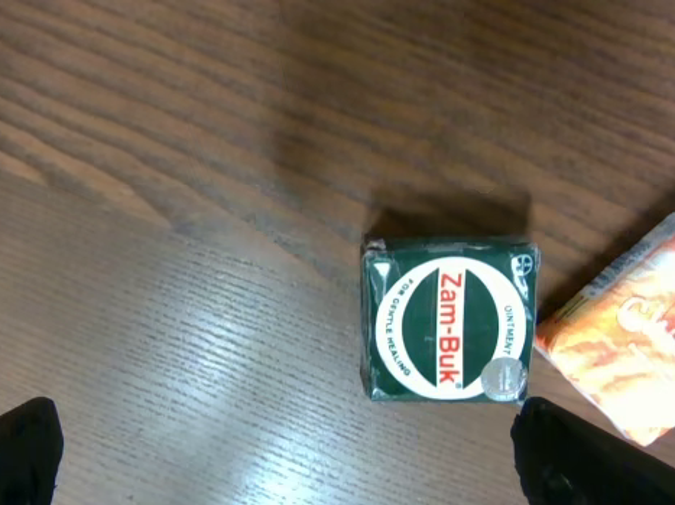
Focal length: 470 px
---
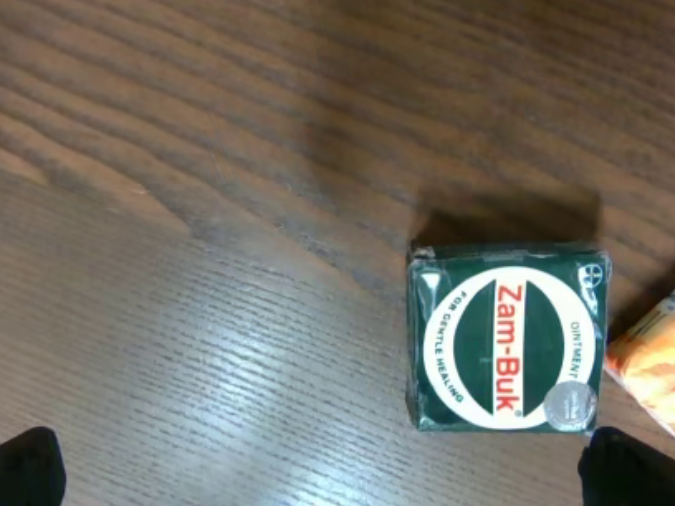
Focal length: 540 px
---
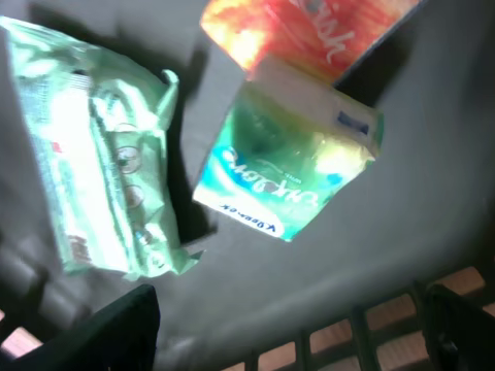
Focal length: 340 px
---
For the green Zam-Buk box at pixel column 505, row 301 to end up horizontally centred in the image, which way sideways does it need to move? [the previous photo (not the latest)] Left
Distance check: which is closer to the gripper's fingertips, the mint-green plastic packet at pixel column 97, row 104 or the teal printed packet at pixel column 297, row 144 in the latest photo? The teal printed packet
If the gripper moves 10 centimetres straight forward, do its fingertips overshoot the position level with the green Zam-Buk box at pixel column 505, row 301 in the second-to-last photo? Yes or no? Yes
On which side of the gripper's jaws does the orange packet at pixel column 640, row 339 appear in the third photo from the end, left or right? Right
